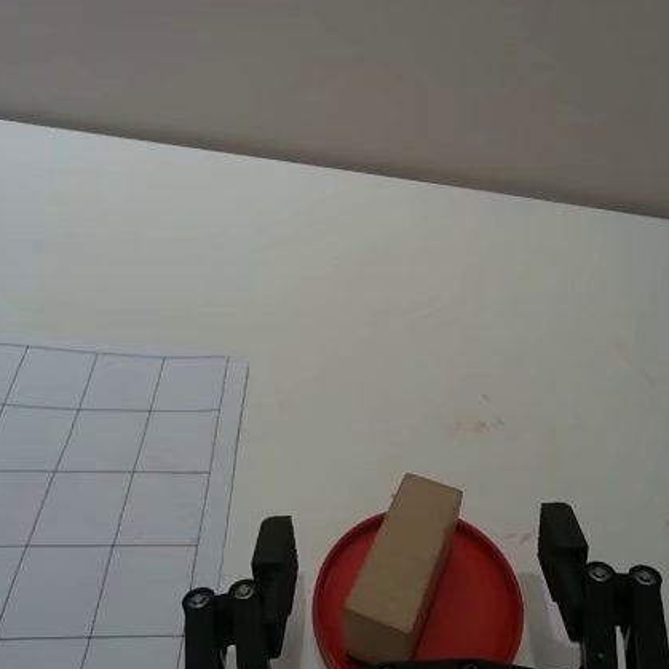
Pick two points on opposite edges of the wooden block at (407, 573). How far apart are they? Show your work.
True span: about 2.0 cm
Edge pixels: (366, 559), (435, 583)
Span in the image = sqrt((435 - 366)^2 + (583 - 559)^2) = 73 px
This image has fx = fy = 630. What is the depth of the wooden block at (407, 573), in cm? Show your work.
Depth = focal length * true span / span in the image = 630 * 2.0 / 73 = 17.3 cm
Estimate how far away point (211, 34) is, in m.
0.340
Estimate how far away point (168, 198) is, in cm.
32.6
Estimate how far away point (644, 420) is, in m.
0.280
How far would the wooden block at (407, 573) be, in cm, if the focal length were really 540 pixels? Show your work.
Depth = focal length * true span / span in the image = 540 * 2.0 / 73 = 14.8 cm
